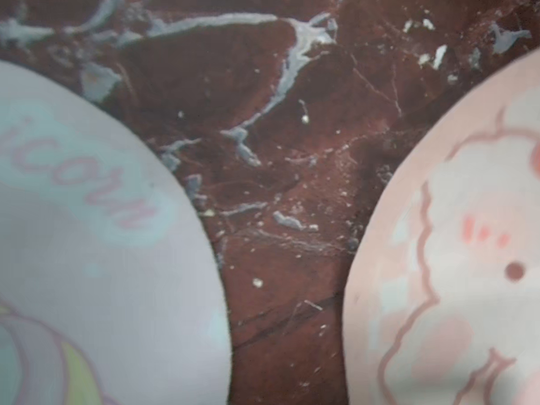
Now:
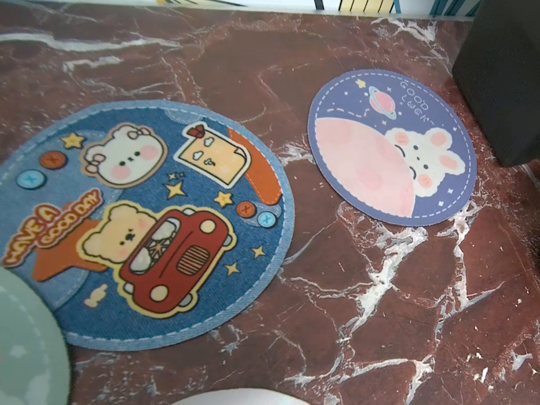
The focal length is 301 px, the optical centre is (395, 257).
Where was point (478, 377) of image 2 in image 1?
[427, 59]
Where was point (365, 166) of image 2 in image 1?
out of view
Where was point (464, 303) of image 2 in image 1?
out of view
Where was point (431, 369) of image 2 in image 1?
[329, 38]
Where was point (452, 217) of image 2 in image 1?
out of view
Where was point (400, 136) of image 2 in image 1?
out of view
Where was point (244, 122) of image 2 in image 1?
out of view
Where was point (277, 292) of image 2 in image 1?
out of view
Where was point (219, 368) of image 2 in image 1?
out of view
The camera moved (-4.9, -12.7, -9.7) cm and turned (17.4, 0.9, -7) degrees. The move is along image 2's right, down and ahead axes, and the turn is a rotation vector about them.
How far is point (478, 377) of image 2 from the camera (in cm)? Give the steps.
Match in image 1: (427, 59)
Lens distortion: small, but non-square pixels can throw off triangulation
Depth by eye: about 24.6 cm
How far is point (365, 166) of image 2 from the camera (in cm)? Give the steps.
Match in image 1: out of view, so can't triangulate
Depth by eye: about 28.2 cm
